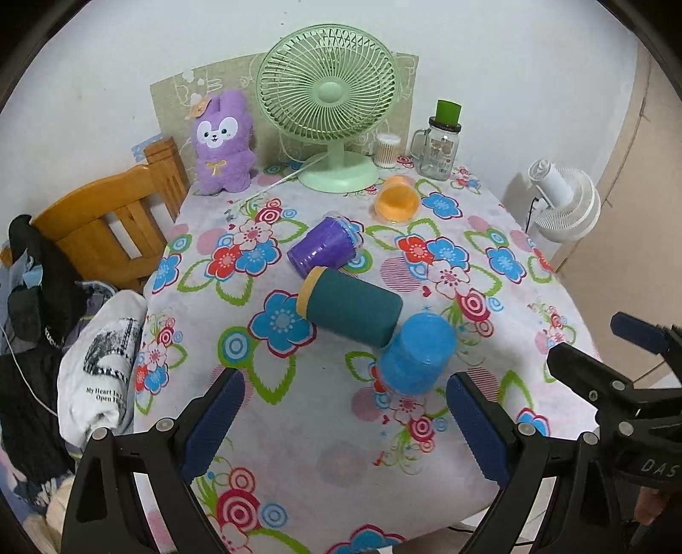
Q: how far apart the purple plush toy near column 222, row 141 and the green desk fan near column 328, row 107
Reply in plain English.
A: Roughly 24.0 centimeters in a straight line.
Q: 77 centimeters — is the purple plush toy near column 222, row 141 closer than that to the camera? True or false?
A: True.
Q: ok so the green desk fan near column 328, row 107 and the small container near column 386, row 149, which one is further away from the camera in this shot
Reply in plain English.
A: The small container is further away.
Q: Give me the range from the camera to the blue cup near column 416, row 354. Reply in plain English.
A: It's 21.5 centimeters away.
Q: farther from camera: the green lid near column 447, row 113 than the purple cup near column 323, row 248? True or false?
A: True.
